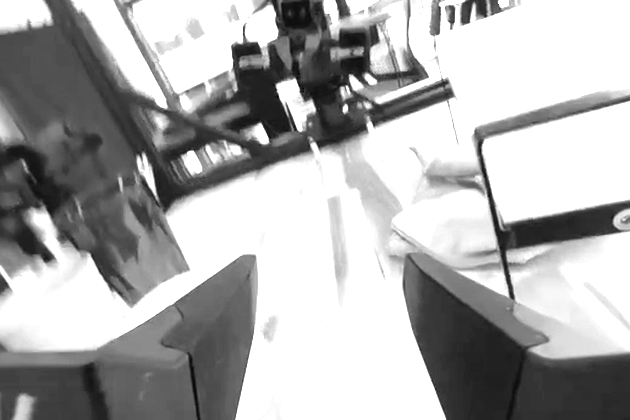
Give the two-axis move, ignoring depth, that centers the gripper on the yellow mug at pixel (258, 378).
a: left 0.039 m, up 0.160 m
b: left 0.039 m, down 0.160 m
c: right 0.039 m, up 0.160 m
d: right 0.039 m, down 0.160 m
b
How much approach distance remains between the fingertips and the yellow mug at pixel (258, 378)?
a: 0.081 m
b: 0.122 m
b
